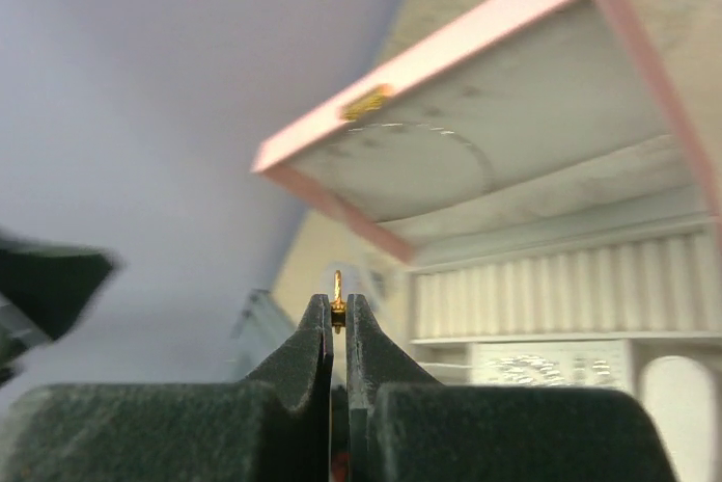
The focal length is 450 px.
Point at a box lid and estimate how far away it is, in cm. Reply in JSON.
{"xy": [515, 129], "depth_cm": 25.3}
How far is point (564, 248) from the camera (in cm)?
31.7
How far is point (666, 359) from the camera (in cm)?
24.6
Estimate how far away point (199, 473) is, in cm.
3.0
